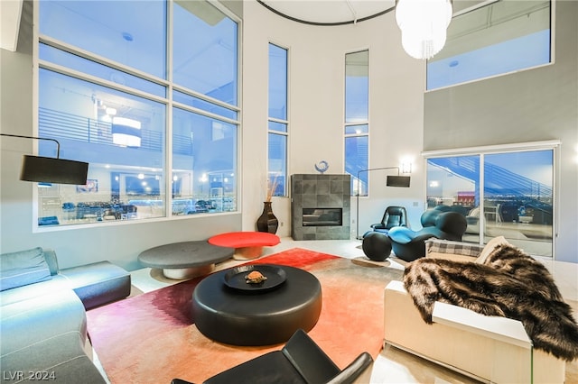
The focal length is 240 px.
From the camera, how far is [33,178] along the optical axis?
241 centimetres

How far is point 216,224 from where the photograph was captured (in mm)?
5426

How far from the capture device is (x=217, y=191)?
5.56 m

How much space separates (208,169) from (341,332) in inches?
169

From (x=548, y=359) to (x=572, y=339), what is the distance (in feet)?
0.64

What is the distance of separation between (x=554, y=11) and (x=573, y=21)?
399mm

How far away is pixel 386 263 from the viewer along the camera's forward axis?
443cm

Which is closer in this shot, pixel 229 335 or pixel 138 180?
pixel 229 335

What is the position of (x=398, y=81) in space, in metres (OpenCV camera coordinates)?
(3.03, -3.06, 6.51)

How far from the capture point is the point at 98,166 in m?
3.76

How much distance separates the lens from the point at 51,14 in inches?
131

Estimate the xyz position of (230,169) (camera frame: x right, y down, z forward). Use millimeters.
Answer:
(-1458, -576, 5898)

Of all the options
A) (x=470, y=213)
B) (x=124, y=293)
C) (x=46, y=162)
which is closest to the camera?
(x=46, y=162)

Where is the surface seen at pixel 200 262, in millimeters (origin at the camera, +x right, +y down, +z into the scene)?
(-1297, 1033, 3436)

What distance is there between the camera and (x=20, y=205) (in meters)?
2.95

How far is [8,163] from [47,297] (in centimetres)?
192

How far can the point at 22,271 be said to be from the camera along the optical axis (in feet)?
8.02

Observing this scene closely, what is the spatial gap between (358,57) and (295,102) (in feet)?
7.87

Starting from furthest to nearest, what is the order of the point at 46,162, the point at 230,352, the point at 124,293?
the point at 124,293, the point at 46,162, the point at 230,352

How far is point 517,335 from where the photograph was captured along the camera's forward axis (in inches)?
55.1

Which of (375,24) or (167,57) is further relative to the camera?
(375,24)

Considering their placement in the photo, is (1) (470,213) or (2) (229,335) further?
(1) (470,213)

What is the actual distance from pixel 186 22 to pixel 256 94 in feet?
6.76
